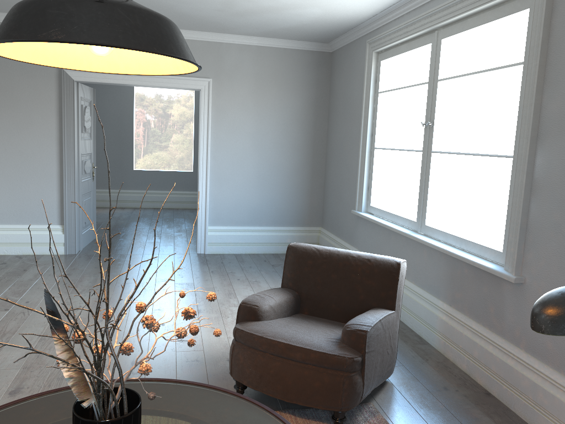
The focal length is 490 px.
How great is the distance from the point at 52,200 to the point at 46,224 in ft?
1.00

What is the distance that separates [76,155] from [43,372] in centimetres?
347

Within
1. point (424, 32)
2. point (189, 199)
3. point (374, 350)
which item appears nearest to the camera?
point (374, 350)

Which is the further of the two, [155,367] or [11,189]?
[11,189]

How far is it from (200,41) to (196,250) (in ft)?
8.59

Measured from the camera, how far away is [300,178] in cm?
648

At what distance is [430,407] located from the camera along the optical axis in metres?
2.84

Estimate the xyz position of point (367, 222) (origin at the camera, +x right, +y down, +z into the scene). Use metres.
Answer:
(0.89, 0.14, 5.09)

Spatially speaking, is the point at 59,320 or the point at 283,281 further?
the point at 283,281

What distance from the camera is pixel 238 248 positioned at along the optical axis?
6387 millimetres

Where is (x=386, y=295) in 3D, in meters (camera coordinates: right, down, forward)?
(0.63, 0.53, 2.98)

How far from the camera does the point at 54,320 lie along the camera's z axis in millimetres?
1304

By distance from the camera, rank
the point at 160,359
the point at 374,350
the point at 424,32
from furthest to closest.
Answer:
the point at 424,32, the point at 160,359, the point at 374,350

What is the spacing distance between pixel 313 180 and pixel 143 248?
2.42m

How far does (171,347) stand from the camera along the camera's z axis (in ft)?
11.4

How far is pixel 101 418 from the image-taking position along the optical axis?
4.31 ft

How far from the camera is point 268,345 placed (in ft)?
8.52

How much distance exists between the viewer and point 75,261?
564 cm

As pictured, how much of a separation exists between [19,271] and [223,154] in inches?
104

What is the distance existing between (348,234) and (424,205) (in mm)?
1679

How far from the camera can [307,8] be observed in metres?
4.63

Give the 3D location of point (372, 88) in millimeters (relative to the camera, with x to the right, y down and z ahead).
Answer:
(923, -1237, 5039)

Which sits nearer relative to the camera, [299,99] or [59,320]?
[59,320]
